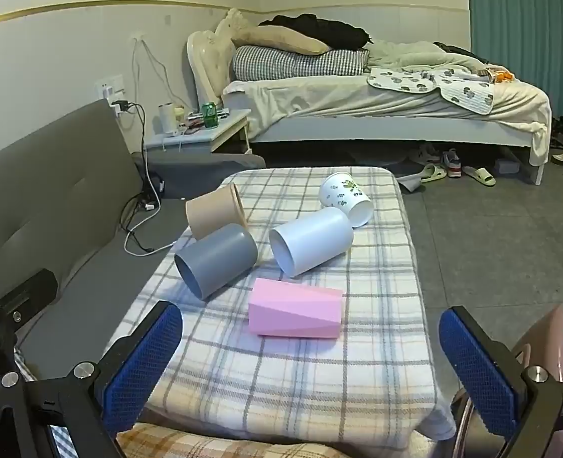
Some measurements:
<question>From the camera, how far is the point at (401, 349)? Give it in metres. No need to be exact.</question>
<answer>0.30 m</answer>
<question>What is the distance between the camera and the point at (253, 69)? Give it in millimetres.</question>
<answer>1726 mm</answer>
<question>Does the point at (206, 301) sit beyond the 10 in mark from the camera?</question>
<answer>yep</answer>
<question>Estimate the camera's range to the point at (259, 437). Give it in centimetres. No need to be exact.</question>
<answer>25 cm</answer>
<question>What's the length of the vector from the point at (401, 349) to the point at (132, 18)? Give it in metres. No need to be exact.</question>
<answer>1.61 m</answer>
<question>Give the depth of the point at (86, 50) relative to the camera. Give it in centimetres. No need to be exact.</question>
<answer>90 cm</answer>
